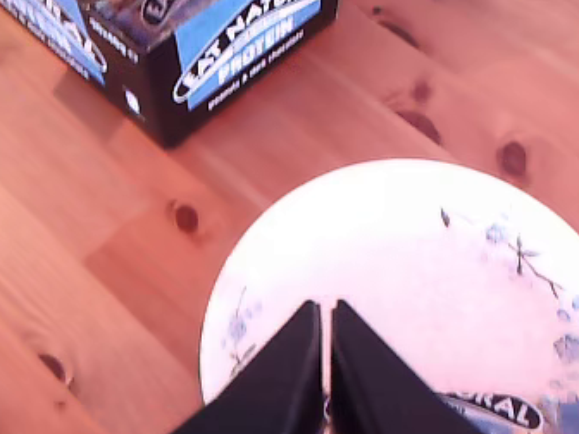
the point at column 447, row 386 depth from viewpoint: 14.5in
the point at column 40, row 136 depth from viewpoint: 17.4in
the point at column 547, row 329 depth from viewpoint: 14.8in
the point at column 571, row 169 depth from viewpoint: 17.0in
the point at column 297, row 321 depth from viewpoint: 4.8in
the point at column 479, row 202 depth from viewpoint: 15.4in
